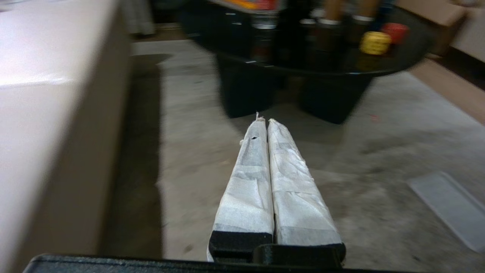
the yellow die at (376, 40) width ... 79 mm
